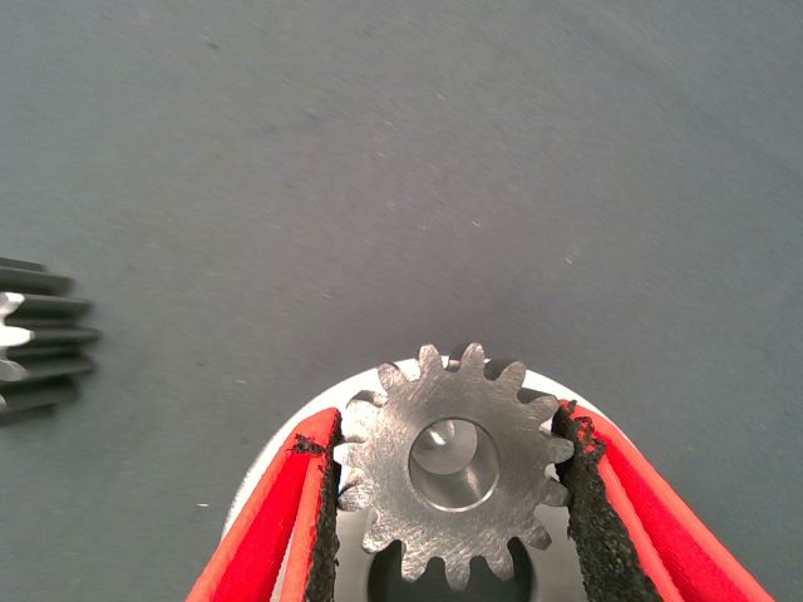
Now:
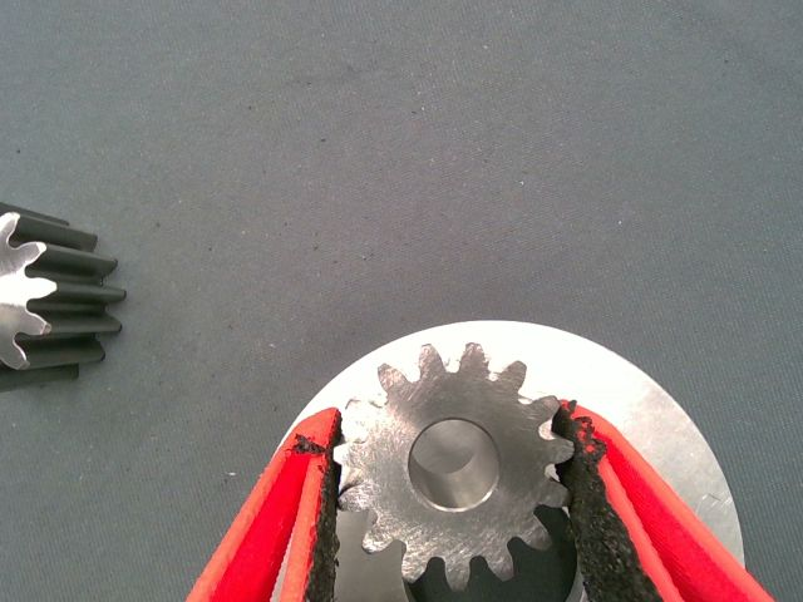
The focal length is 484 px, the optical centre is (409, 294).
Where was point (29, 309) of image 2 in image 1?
[8, 356]
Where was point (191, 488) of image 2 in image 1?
[164, 519]
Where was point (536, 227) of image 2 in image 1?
[489, 267]
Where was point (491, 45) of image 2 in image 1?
[446, 95]
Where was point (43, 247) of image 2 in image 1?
[21, 298]
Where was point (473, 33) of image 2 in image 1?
[429, 83]
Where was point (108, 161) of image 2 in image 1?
[83, 207]
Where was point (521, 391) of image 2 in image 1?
hidden
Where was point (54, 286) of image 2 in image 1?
[32, 334]
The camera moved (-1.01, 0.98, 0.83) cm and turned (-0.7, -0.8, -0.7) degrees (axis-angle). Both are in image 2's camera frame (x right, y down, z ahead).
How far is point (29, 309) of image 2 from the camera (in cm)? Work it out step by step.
Match in image 1: (8, 356)
Lens distortion: small
With the camera's turn undone = (8, 356) rotated by (0.7, 0.8, 0.7) degrees = (19, 345)
Shift in y = 345 - 309 = 36 px
Pixels from centre = 345 - 294 = 51 px
Depth = (focal length * move down - pixels from centre * move ahead) / shift = (484 * 0.98 - 51 * 0.83) / 36 = (474.32 - 42.33) / 36 = 431.99 / 36 = 12.0 cm
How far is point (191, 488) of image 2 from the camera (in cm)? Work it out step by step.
Match in image 1: (164, 519)
Lens distortion: small
With the camera's turn undone = (164, 519) rotated by (0.7, 0.8, 0.7) degrees = (171, 507)
Shift in x = 171 - 191 = -20 px
Pixels from centre = 171 - 409 = -238 px
Depth = (focal length * move right - pixels from centre * move ahead) / shift = (484 * (-1.01) - (-238) * 0.83) / (-20) = (-488.84 - (-197.54)) / (-20) = -291.3 / (-20) = 14.6 cm
